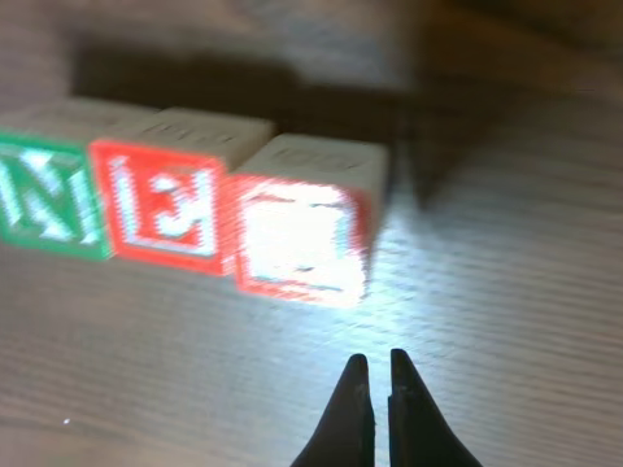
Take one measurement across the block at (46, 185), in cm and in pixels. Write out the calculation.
Actual size ≈ 3.8 cm
Opposite edges: (35, 247), (62, 99)
Apparent size = √((62 - 35)² + (247 - 99)²) = 150 px
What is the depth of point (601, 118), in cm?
9.8
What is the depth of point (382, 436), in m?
0.164
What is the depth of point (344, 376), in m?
0.080
